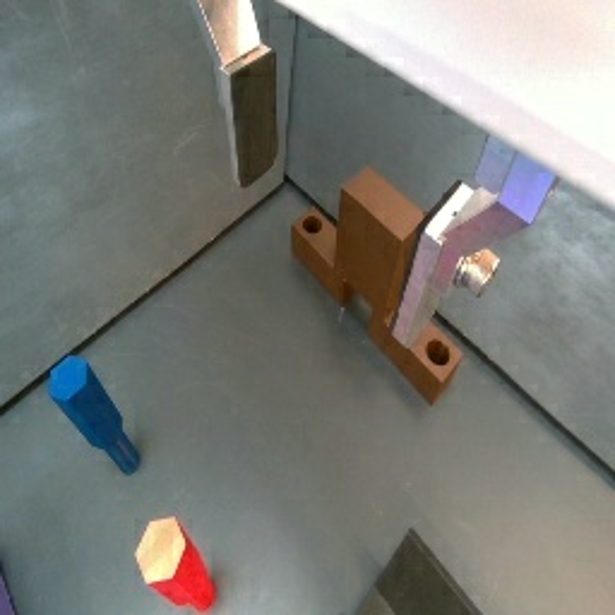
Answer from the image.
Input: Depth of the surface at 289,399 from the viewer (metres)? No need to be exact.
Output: 0.32m.
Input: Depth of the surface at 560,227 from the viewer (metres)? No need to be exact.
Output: 0.30m.
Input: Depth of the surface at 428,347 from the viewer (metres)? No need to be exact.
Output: 0.31m.
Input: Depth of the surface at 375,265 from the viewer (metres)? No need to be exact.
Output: 0.30m.
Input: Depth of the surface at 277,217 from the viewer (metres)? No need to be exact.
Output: 0.42m.
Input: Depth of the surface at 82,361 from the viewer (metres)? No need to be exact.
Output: 0.22m.
